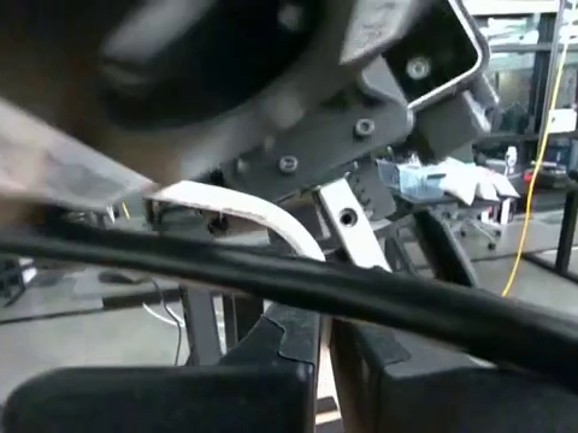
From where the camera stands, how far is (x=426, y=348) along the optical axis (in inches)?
2.44

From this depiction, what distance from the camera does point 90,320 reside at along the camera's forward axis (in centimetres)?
243.5

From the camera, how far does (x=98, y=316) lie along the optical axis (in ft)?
8.141

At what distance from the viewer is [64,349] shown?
7.055 ft

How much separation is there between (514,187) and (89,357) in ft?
8.490

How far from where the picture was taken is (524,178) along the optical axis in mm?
2338

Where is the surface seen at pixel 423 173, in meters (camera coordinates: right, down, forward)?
(0.730, -0.233, 2.122)

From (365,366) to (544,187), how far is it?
262.8 cm

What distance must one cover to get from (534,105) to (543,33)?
631 mm

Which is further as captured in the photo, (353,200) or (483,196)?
(483,196)

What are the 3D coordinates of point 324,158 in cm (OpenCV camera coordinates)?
(1.1, -1.8, 11.7)

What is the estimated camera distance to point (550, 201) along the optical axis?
12.342ft

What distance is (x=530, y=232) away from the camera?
3636 millimetres

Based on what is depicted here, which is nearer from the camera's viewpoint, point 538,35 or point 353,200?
point 353,200

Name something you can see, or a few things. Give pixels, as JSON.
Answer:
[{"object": "cord", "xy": [241, 207]}]

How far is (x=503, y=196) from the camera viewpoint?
6.965ft

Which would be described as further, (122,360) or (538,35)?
(538,35)

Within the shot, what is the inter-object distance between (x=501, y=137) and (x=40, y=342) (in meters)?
3.865
